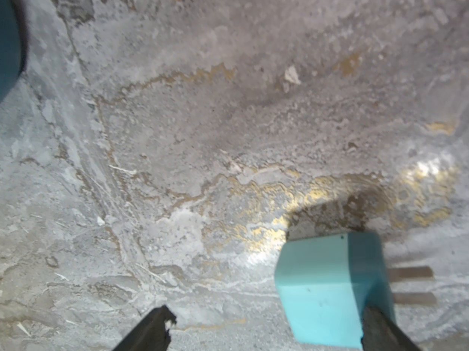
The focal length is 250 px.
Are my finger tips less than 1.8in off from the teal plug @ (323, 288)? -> yes
